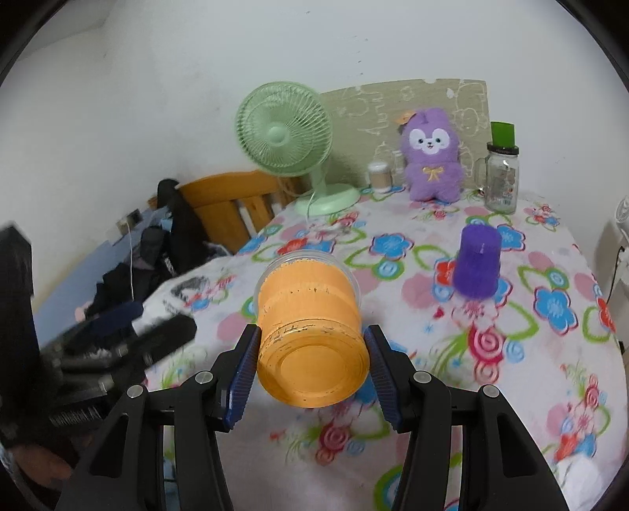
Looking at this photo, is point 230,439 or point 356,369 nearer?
point 356,369

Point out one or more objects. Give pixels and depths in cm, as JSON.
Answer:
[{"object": "orange cup", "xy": [311, 334], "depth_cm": 9.6}, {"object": "purple cup", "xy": [478, 267], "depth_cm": 23.0}]

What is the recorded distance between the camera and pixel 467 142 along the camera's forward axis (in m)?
0.438

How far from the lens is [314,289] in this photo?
11.6cm

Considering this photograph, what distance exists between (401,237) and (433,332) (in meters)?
0.208

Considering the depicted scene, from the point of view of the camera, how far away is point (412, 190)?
498 mm

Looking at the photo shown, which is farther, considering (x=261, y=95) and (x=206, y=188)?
(x=206, y=188)

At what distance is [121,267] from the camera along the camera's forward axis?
925 mm

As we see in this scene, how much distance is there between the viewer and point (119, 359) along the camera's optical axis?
0.251 ft

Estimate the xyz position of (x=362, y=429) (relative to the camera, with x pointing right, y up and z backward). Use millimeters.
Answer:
(45, -145, -181)

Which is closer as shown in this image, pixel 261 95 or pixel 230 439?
pixel 230 439

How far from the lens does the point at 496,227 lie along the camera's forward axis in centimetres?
35.1

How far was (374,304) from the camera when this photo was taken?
30.1 cm

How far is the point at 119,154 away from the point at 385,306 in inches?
65.52

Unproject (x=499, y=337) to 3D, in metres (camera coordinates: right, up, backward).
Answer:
(0.207, -0.076, -0.201)

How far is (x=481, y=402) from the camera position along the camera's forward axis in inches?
2.24

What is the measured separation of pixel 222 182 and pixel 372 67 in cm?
63.4

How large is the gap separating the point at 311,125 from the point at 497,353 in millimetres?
472
